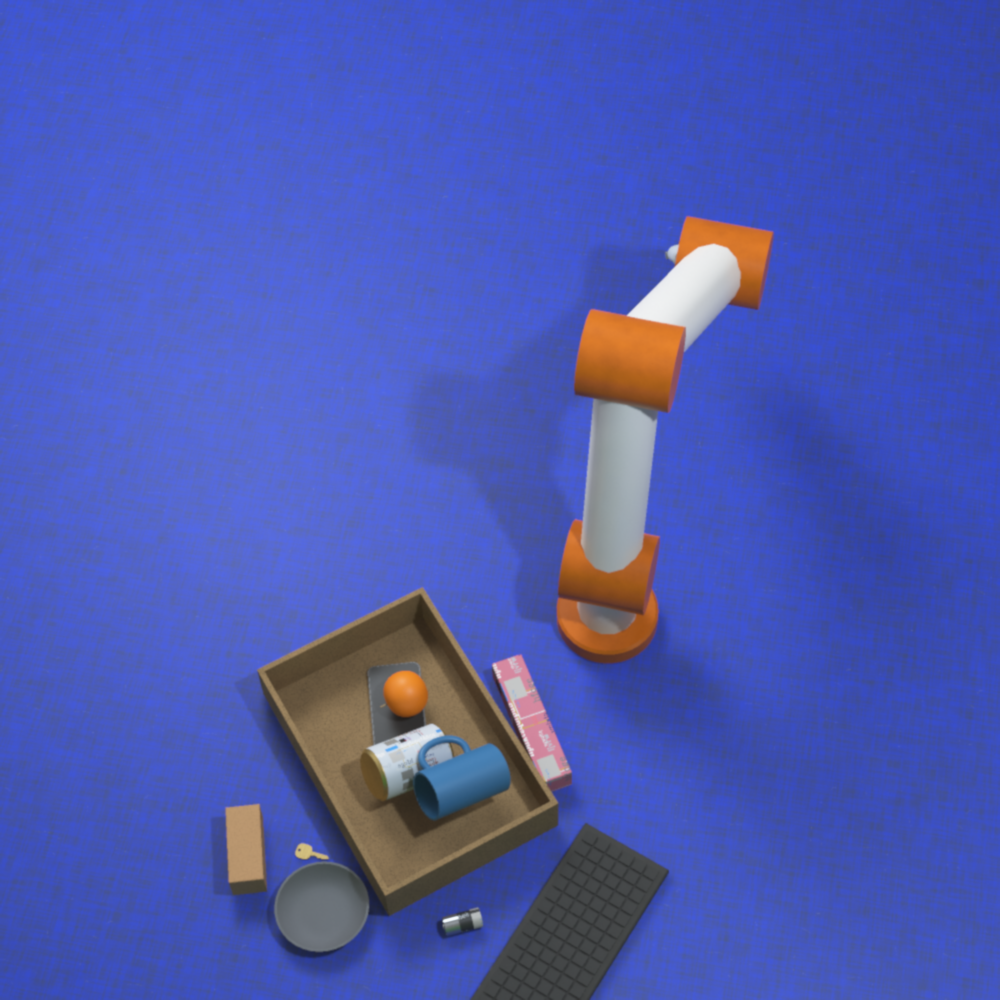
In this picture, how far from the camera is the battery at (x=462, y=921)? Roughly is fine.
2.9 meters

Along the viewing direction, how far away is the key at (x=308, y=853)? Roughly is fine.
2.9 meters

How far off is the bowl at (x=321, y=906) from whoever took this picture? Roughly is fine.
2.9 meters

